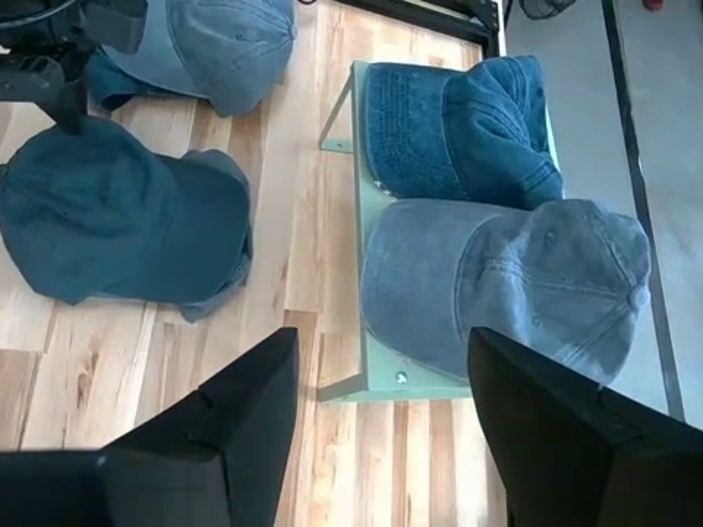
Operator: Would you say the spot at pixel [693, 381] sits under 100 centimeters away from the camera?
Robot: No.
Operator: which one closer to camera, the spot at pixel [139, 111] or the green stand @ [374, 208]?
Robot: The green stand @ [374, 208].
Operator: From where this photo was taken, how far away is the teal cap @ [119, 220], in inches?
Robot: 16.9 inches.
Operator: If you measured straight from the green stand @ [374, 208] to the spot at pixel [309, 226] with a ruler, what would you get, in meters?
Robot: 0.159 meters.
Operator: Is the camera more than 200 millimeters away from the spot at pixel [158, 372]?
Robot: Yes.
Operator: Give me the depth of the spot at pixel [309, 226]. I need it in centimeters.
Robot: 57.2 centimeters.
